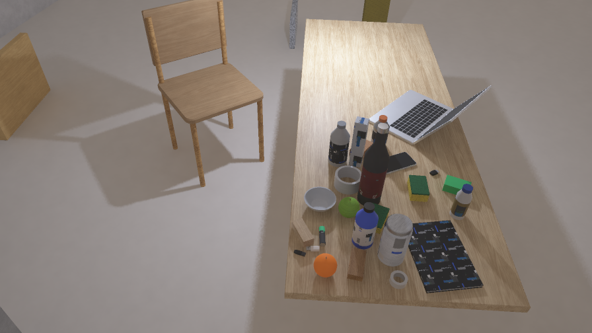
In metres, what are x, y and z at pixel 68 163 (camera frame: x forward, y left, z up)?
(2.523, 1.314, 0.017)

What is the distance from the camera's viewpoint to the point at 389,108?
1819mm

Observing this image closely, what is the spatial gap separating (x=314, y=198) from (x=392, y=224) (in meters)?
0.333

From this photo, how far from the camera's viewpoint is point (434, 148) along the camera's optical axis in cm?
165.0

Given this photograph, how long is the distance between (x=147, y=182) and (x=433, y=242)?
1673mm

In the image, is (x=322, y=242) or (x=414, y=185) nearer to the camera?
(x=322, y=242)

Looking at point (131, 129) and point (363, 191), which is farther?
point (131, 129)

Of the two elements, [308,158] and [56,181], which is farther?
[56,181]

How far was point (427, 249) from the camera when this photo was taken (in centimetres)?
128.9

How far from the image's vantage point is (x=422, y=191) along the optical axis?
1.429 metres

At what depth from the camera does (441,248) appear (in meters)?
1.294

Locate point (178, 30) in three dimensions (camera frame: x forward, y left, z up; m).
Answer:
(2.222, 0.596, 0.694)

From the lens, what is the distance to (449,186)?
57.63 inches

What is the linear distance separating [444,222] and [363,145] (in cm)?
36.5

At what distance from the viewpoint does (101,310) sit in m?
1.851

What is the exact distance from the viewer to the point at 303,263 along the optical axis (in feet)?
4.115

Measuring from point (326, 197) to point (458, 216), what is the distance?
16.65 inches
